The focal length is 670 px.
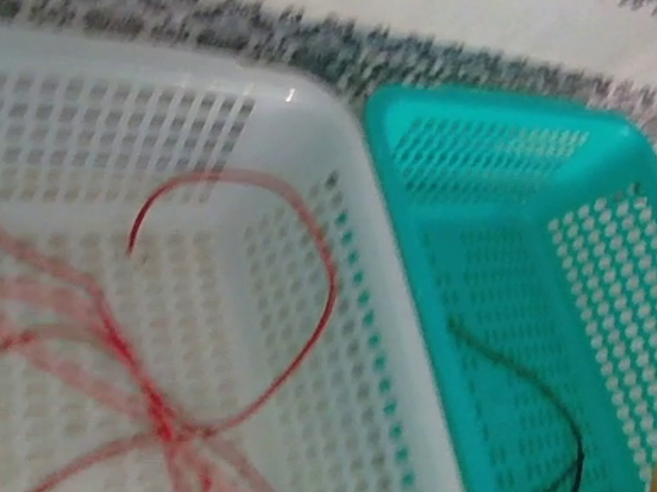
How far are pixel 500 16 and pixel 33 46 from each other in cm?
26.8

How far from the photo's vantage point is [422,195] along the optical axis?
463 mm

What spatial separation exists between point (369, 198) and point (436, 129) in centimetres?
10.2

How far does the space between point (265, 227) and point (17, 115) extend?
0.138 metres

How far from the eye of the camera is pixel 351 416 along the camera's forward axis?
32.0cm

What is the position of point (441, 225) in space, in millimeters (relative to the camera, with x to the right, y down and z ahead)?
(82, -15, 489)

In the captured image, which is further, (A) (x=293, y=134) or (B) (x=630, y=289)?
(B) (x=630, y=289)

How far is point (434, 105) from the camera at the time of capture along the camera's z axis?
1.253 ft

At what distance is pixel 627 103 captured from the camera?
0.546 metres

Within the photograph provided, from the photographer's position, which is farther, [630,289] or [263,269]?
[630,289]

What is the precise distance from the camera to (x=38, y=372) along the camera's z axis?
312 millimetres

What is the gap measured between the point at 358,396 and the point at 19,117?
200 mm

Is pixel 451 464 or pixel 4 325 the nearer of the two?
pixel 451 464

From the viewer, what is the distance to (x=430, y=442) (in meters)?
0.290

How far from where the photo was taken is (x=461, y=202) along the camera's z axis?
49.2 centimetres

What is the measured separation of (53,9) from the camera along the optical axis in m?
0.316

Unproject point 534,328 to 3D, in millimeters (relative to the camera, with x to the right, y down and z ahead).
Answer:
(152, 61, 498)
